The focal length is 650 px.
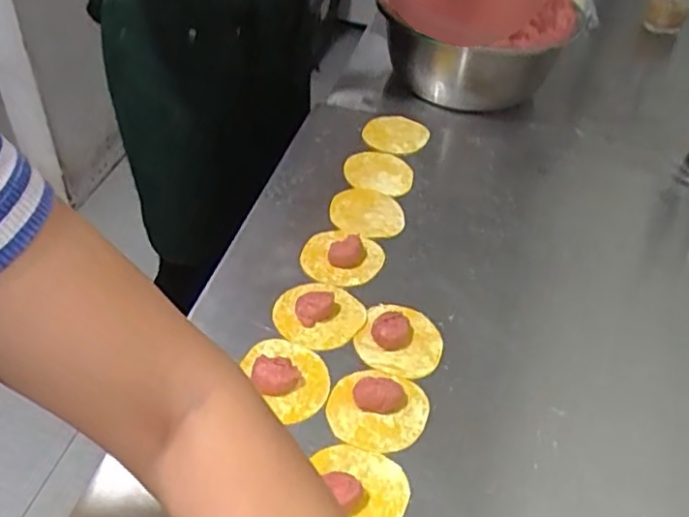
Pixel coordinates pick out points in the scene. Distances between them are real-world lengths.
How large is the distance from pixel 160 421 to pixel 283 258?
0.422 meters

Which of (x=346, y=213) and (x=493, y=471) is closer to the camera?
(x=493, y=471)

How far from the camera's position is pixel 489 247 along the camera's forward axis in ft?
2.402

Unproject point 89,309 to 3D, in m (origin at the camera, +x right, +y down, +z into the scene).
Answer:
(-0.098, 0.020, 0.252)

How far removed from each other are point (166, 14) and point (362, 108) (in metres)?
0.308

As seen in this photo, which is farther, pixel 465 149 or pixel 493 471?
pixel 465 149

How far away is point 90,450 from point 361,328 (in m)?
0.263

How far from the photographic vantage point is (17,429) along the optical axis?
1.829 ft

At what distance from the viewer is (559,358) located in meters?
0.613

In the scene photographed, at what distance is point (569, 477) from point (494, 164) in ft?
1.416

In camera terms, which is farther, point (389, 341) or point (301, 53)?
point (301, 53)

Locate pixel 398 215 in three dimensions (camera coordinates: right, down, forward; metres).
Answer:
(0.062, -0.050, 0.754)

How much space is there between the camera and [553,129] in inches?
36.63

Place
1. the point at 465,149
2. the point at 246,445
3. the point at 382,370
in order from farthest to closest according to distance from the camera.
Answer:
the point at 465,149 → the point at 382,370 → the point at 246,445

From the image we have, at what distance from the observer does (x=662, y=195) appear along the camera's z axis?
831 millimetres

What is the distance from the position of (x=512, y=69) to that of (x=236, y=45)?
39.6 centimetres

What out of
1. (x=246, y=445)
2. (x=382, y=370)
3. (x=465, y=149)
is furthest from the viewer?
(x=465, y=149)

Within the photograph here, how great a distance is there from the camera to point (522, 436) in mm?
559

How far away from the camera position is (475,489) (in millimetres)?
547

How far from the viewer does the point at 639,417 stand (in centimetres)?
60.5

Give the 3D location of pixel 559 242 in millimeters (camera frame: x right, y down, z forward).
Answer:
(241, -18, 730)

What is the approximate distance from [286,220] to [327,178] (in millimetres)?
91

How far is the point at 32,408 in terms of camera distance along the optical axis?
22.15 inches
